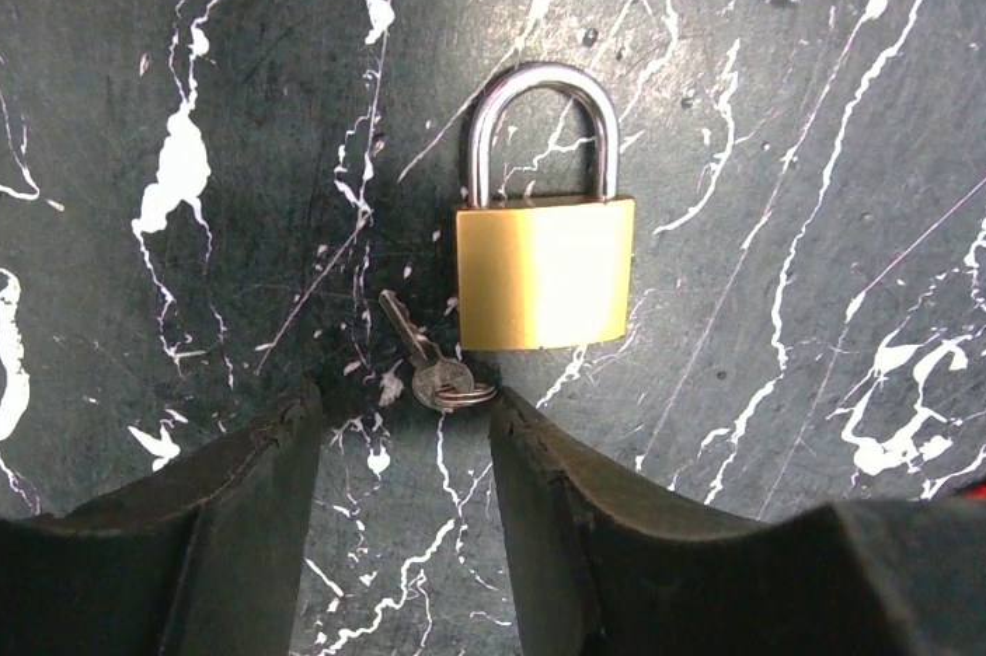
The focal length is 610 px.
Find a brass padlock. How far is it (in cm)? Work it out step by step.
Location: (540, 246)
Edge pixels: (545, 63), (545, 348)
Apparent size = 348 - 63 = 285 px
Physical size ~ 5.7 cm
Depth = focal length * physical size / apparent size = 610 * 5.7 / 285 = 12.2 cm
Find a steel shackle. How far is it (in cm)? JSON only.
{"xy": [561, 77], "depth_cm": 11.9}
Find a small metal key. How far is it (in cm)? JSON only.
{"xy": [446, 388], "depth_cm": 14.9}
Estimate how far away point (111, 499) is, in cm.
7.8
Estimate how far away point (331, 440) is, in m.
0.156
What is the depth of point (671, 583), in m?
0.048
